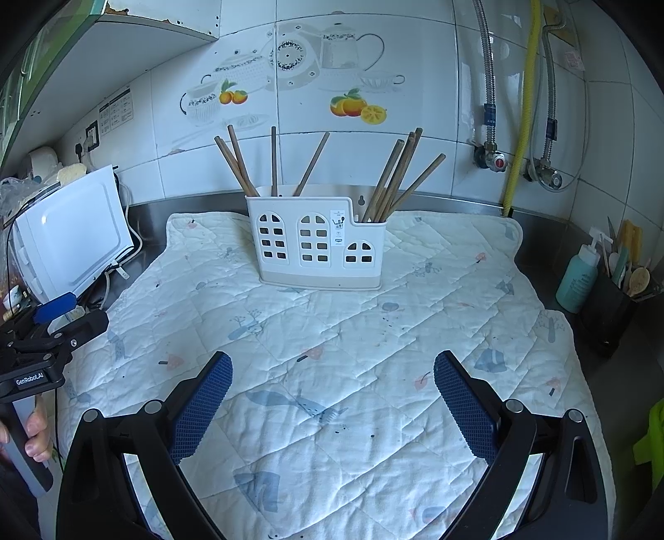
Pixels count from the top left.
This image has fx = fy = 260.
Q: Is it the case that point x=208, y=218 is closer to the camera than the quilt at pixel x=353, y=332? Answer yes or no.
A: No.
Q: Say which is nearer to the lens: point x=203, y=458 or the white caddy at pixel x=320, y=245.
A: Point x=203, y=458.
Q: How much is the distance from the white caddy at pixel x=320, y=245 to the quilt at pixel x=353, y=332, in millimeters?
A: About 126 millimeters.
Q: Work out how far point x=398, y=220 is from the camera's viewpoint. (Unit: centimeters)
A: About 44.9 centimeters.
